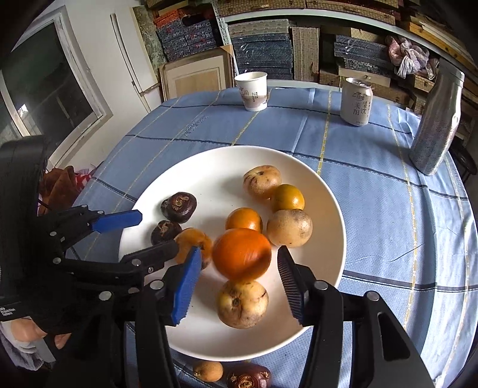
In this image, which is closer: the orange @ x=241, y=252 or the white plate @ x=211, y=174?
The orange
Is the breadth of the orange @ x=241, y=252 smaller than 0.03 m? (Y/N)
N
